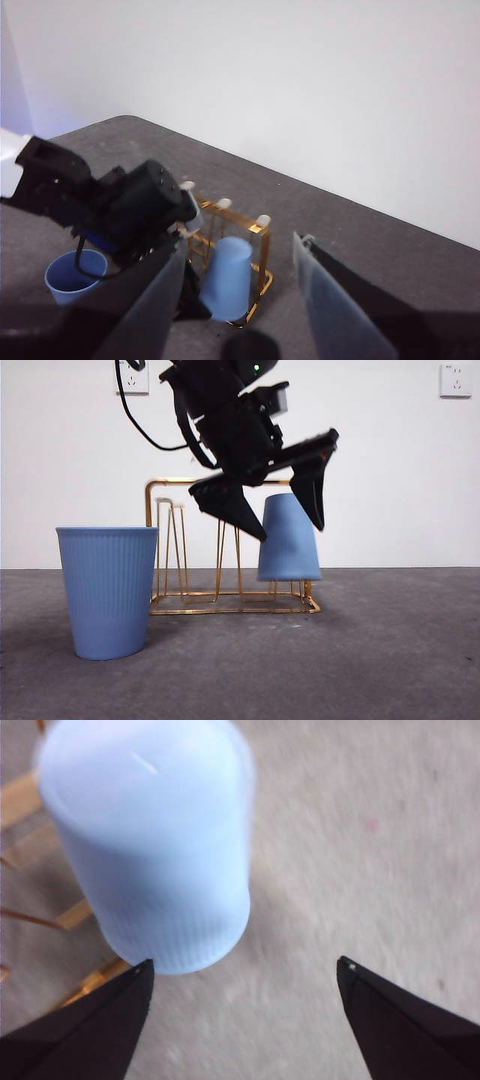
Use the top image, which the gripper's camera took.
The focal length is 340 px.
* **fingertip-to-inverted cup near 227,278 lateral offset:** 1in left
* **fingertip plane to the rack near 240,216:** 14in
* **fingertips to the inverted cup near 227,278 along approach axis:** 12in
